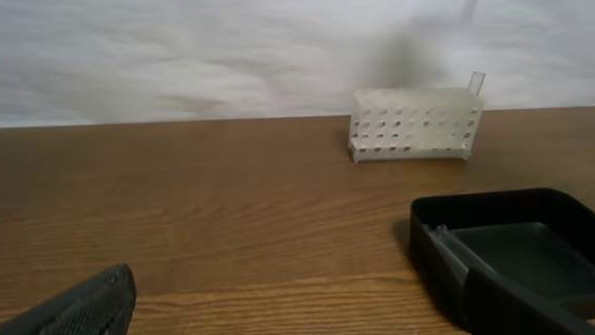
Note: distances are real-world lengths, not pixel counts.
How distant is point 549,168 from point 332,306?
1.369ft

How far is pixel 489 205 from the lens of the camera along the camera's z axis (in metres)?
0.363

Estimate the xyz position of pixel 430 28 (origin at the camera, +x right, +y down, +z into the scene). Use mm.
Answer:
(234, -245, 587)

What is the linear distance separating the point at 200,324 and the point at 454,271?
21.2 centimetres

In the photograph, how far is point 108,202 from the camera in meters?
0.410

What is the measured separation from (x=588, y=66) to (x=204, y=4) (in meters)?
0.747

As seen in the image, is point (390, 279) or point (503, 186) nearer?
point (390, 279)

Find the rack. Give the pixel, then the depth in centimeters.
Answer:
[413,124], 47.6 centimeters

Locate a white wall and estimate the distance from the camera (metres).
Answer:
(179, 36), 0.541 metres

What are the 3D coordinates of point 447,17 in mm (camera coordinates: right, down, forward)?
(261, -263, 580)

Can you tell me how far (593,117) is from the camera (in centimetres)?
66.5

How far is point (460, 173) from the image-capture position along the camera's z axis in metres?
0.480

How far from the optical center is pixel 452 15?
1.899 feet

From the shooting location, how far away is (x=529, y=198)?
0.367 metres

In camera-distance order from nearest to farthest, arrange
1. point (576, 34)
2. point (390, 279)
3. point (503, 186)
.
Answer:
point (390, 279)
point (503, 186)
point (576, 34)

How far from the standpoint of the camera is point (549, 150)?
54.4 centimetres

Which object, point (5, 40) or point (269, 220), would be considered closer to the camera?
point (269, 220)

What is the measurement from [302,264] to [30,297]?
243 millimetres

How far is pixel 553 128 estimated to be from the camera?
2.025 feet

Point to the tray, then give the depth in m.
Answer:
(526, 249), 0.349 m
